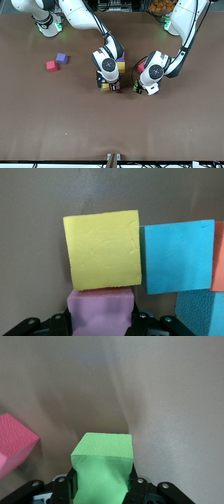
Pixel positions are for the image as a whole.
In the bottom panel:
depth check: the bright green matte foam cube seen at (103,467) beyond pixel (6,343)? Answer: Nope.
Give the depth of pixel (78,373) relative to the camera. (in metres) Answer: 0.176 m.
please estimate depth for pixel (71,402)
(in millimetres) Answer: 188 mm.
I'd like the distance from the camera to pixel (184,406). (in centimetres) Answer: 17.1 cm.
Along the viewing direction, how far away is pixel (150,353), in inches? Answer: 6.3 in.
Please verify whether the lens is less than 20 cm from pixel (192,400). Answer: Yep.
